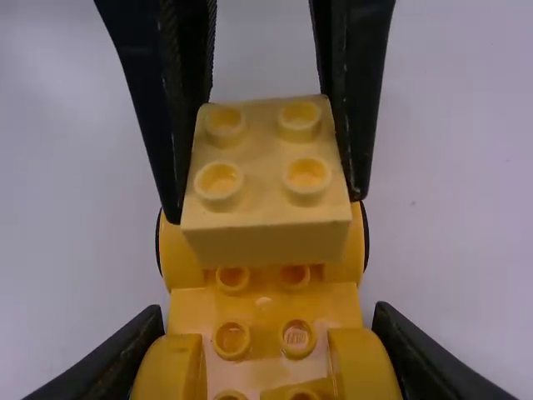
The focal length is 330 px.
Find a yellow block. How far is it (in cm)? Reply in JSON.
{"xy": [171, 374], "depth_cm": 6.8}
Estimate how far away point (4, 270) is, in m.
0.119
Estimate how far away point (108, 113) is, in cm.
16.4
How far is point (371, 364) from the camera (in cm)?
6.9
